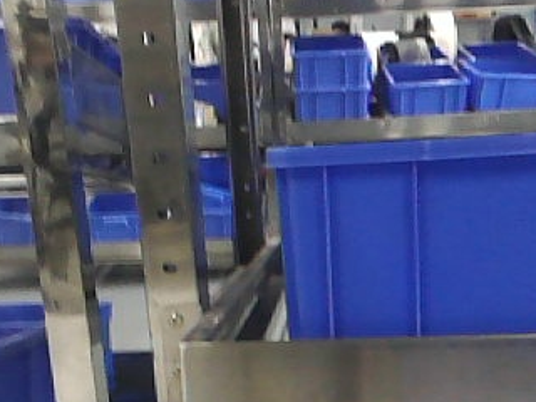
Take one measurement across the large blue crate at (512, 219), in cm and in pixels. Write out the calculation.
Physical size: about 14.8 cm
Edge pixels: (509, 136), (518, 330)
Apparent size = sqrt((518 - 509)^2 + (330 - 136)^2) = 194 px
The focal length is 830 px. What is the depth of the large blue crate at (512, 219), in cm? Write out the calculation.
Distance from the camera = focal length * physical size / apparent size = 830 * 14.8 / 194 = 63.3 cm
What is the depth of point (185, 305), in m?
0.76
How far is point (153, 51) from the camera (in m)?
0.69
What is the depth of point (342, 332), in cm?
64.2
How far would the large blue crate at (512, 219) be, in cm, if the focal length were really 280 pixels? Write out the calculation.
Distance from the camera = focal length * physical size / apparent size = 280 * 14.8 / 194 = 21.4 cm
